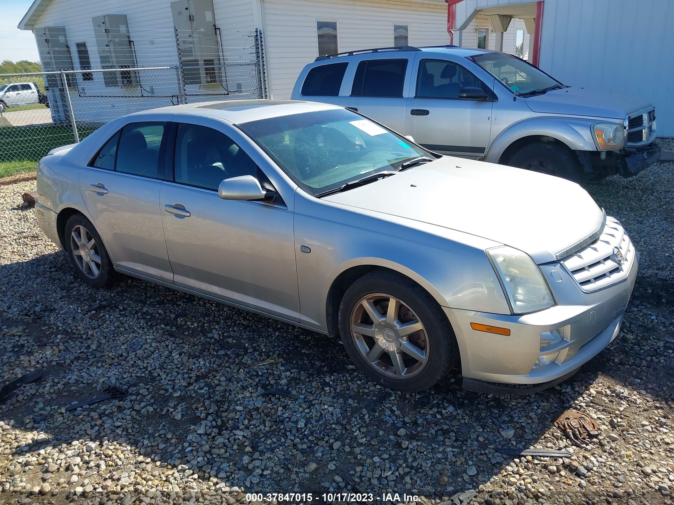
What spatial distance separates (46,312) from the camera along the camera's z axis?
4.74 metres

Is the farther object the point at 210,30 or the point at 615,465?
the point at 210,30

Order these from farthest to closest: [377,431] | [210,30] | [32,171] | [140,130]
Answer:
[210,30]
[32,171]
[140,130]
[377,431]

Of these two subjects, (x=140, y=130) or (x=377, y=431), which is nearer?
(x=377, y=431)

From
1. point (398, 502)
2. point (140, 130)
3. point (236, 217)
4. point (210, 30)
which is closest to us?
point (398, 502)

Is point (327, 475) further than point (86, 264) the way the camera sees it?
No

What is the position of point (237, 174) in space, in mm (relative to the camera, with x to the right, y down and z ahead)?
(-697, -548, 3736)

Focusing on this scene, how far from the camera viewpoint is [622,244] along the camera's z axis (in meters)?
3.43

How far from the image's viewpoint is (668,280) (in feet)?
14.9

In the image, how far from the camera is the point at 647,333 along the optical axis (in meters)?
3.75

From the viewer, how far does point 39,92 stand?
90.4 feet

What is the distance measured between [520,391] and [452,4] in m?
12.4

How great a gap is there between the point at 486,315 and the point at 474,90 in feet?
14.4

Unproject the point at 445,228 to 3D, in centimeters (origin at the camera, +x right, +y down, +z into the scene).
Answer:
(61, -13, 296)

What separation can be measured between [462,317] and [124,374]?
7.81 feet

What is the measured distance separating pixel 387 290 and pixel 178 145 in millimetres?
2128

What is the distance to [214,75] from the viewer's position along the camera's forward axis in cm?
1504

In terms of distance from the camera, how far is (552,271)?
2834 mm

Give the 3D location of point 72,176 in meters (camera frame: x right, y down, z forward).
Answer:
(-2.37, -0.68, 4.79)

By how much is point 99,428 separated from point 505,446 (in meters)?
2.31

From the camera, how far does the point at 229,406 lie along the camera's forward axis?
3.29 meters

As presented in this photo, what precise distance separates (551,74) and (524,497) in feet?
34.7

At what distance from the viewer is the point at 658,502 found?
2.41 metres
